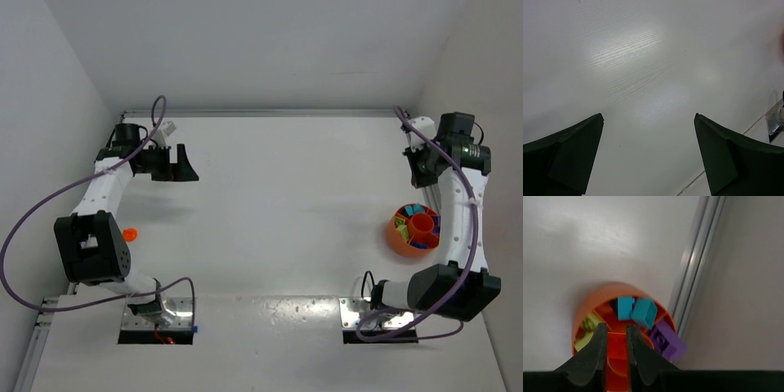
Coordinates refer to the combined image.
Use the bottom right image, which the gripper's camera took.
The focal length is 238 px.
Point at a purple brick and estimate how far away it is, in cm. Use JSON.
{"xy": [669, 339], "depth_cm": 32.0}
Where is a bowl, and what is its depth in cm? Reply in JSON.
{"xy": [583, 311], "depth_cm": 32.6}
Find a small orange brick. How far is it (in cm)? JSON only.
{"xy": [616, 346], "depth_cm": 14.2}
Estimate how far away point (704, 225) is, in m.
0.412
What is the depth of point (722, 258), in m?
0.421
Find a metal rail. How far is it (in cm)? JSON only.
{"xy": [702, 242], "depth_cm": 42.1}
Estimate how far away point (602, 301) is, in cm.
30.2
